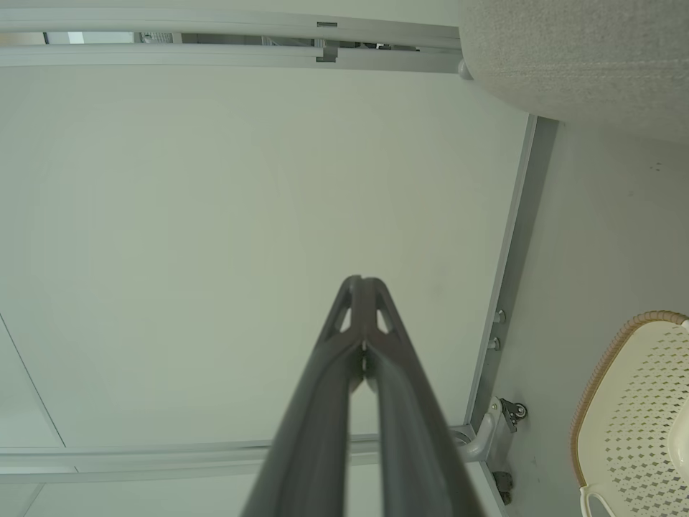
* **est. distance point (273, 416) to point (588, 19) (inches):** 41
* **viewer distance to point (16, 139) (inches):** 26
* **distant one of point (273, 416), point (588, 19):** point (273, 416)
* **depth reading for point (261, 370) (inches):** 36
